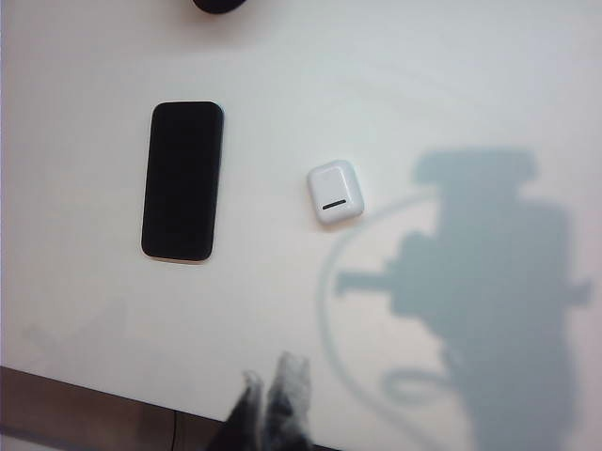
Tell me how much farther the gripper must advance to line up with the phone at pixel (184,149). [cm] About 35.5 centimeters
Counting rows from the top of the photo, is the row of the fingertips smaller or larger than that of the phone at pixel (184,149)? Larger
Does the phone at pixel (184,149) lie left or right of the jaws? Left
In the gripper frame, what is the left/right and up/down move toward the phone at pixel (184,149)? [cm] Left 12.5 centimeters and down 8.5 centimeters
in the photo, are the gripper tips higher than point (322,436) Yes
